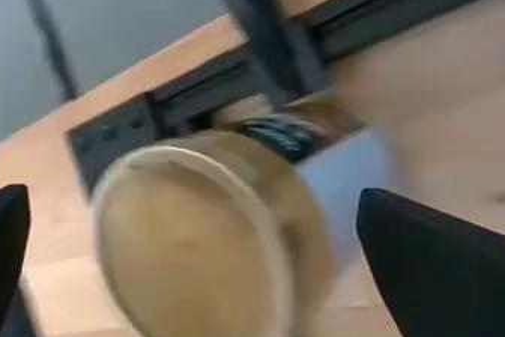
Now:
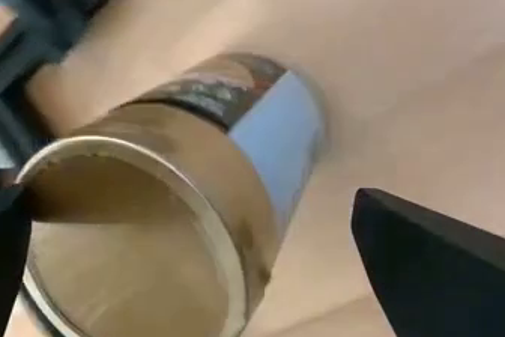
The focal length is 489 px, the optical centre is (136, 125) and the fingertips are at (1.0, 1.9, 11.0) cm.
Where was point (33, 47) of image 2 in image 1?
[250, 80]
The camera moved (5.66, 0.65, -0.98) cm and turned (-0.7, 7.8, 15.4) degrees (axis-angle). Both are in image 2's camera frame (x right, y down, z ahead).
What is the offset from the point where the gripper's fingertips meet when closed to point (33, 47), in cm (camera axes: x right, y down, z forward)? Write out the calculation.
In image 1: (250, 80)
Lens distortion: small
With the camera's turn undone = (250, 80) rotated by (0.7, -7.8, -15.4) degrees = (166, 56)
Disparity in x = 166 - 33 = 133 px
Pixels from centre = 166 - 136 = 30 px
Depth = (focal length * move right - pixels from centre * move ahead) / disparity = (489 * 5.66 - 30 * (-0.98)) / 133 = (2767.74 - (-29.4)) / 133 = 2797.14 / 133 = 21.0 cm
Right of the camera = (x - centre x) * depth / focal length = (33 - 136) * 21.0 / 489 = -4.4 cm
Down from the camera = (y - centre y) * depth / focal length = (47 - 125) * 21.0 / 489 = -3.3 cm
Offset = (right, down, depth) - fingertips = (-4.4, -3.3, 21.0) - (1.0, 1.9, 11.0) = (-5.4, -5.2, 10.0) cm
Would closing now pinch that exact spot? no
